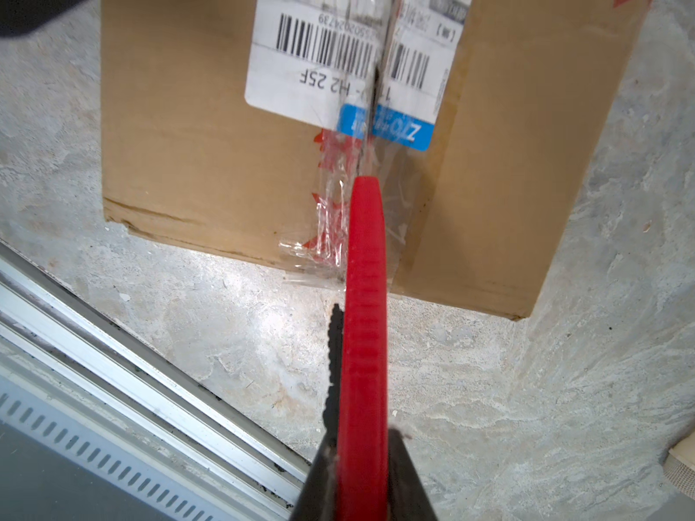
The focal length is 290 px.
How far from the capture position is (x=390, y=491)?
6.3 centimetres

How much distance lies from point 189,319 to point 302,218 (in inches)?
7.59

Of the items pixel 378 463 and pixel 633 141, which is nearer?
pixel 378 463

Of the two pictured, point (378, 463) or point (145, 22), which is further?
point (145, 22)

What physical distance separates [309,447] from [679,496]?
1.646 feet

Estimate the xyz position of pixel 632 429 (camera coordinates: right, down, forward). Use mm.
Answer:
(344, 189, 329)

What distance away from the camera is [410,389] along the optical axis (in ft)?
0.975

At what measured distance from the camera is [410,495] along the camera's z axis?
60 mm

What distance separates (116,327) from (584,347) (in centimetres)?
46.4

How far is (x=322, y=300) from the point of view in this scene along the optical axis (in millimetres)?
272

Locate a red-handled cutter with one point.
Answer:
(363, 293)

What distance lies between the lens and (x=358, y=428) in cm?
6.5

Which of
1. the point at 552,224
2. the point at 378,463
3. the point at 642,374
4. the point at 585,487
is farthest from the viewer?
the point at 585,487

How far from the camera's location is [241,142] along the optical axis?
0.124 metres

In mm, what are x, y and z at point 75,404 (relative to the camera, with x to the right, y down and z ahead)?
(-252, 125, 271)

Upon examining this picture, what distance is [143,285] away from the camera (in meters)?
0.258

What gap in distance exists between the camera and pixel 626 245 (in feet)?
0.923

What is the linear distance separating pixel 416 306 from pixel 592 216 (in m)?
0.184
